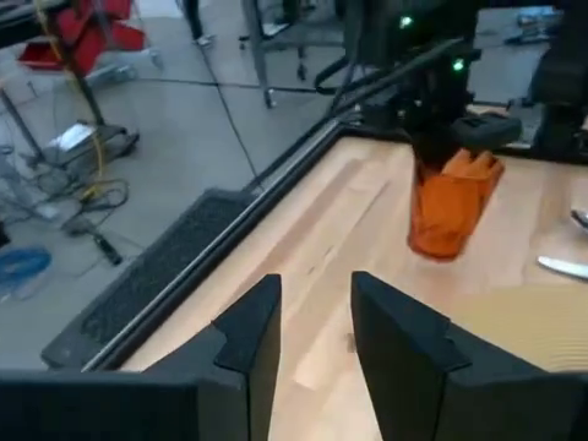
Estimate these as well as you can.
From the tips of the fingers, how far forward along the approach axis is the round tan placemat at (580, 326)? Answer in a sentence.
The gripper's remaining advance to be level with the round tan placemat is 24.2 cm.
To center the gripper's aim on the round tan placemat, which vertical direction in the camera picture? Answer in a sentence.
To point straight at the round tan placemat, the robot's hand shifts in its camera picture down.
Should the end effector go left or right so it's aligned with the round tan placemat? Answer in a sentence.
To line up with the round tan placemat, the gripper must shift right.
